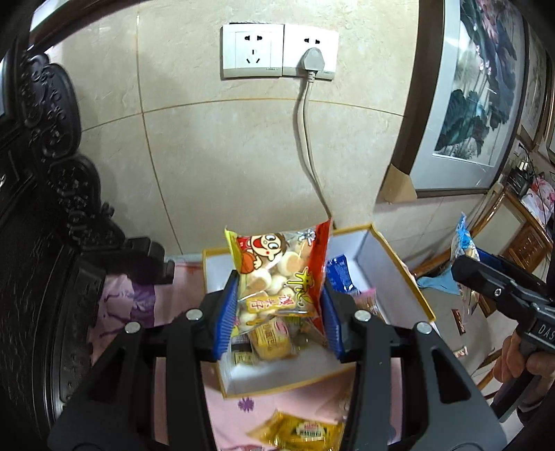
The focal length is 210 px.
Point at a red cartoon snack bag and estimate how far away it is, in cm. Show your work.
Position in the image: (280, 268)
Endpoints: (239, 281), (324, 275)
Span in pixels = sqrt((324 - 239)^2 + (281 - 275)^2) = 85 px
Real span: about 4.4 cm
Distance from the camera = focal length * real span / span in pixels = 210 * 4.4 / 85 = 10.9 cm
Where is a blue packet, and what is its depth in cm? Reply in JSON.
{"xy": [338, 274], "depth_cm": 40.2}
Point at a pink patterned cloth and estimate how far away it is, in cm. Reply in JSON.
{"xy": [126, 301], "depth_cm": 34.8}
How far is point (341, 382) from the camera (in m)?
0.276
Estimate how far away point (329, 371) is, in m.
0.288
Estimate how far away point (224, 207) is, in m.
0.408
